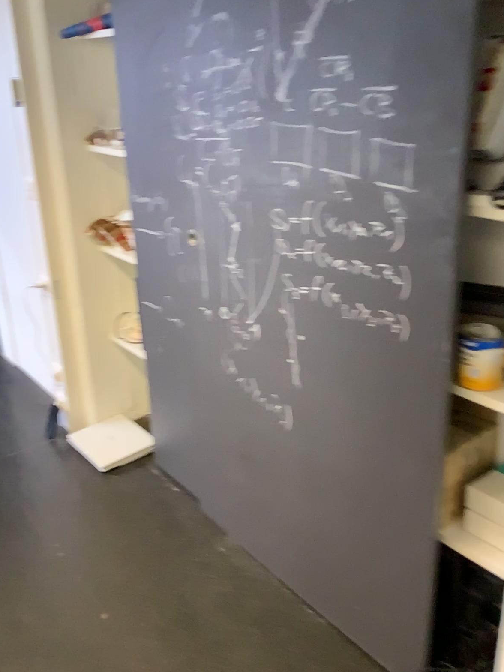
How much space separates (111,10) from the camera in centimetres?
224

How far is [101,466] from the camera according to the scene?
2792mm

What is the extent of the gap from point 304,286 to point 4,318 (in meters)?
2.56

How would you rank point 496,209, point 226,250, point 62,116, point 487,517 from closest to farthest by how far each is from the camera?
point 496,209 < point 487,517 < point 226,250 < point 62,116

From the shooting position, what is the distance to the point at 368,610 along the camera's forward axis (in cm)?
185

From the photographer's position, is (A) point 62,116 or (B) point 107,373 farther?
(B) point 107,373

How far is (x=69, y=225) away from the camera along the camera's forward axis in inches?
108

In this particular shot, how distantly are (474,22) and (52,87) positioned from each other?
1.82 meters

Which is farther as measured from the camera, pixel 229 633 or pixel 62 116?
pixel 62 116

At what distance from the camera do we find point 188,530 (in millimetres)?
2431

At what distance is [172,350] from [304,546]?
0.83 meters

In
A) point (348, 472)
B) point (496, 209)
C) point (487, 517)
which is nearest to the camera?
point (496, 209)

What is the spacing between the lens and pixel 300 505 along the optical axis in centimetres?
199

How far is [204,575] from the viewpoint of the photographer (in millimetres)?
2216

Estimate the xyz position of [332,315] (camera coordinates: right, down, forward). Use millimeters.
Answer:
(197, -50, 1662)

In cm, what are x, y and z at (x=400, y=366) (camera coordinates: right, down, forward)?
(33, 7, 153)

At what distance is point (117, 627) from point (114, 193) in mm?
1640

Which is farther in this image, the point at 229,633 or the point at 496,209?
the point at 229,633

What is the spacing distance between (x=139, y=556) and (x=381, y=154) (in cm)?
157

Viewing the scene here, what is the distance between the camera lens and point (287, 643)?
1.95 m

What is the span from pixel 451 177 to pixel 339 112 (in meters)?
0.32

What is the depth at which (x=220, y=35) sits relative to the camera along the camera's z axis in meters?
1.73

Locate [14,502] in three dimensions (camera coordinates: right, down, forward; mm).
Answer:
(-909, 634, 2615)
